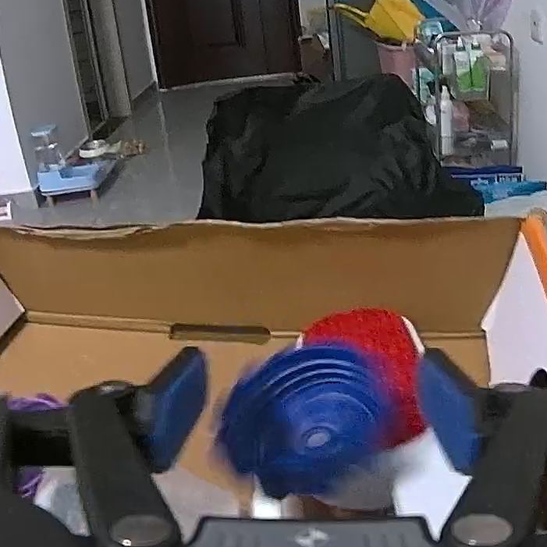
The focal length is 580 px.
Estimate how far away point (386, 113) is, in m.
1.299
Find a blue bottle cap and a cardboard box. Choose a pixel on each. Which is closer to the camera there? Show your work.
Blue bottle cap: pixel (305, 418), depth ~ 13.4 cm
Cardboard box: pixel (58, 313), depth ~ 33.7 cm
Depths: 13.4 < 33.7
Answer: blue bottle cap
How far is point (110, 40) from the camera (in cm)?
354.4
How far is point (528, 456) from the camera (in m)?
0.072
